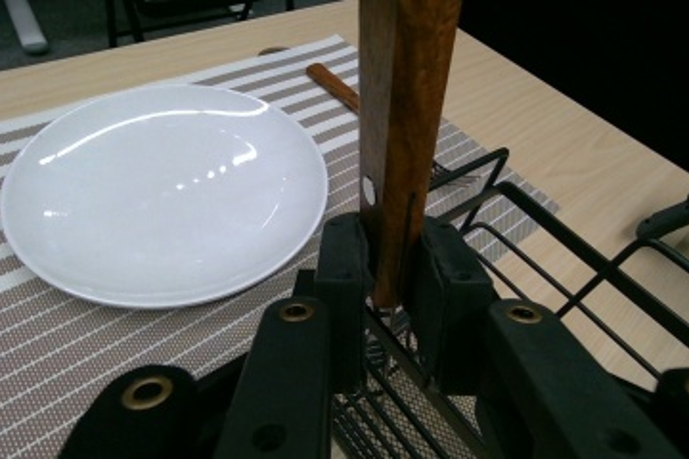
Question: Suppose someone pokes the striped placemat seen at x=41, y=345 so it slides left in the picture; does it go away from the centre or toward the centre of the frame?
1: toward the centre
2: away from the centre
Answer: 2: away from the centre

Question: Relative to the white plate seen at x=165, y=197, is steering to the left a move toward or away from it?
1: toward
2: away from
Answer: 1: toward

